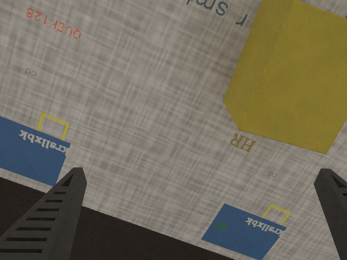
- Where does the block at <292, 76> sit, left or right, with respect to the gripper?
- Right.
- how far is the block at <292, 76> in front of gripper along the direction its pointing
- 6.3 cm.
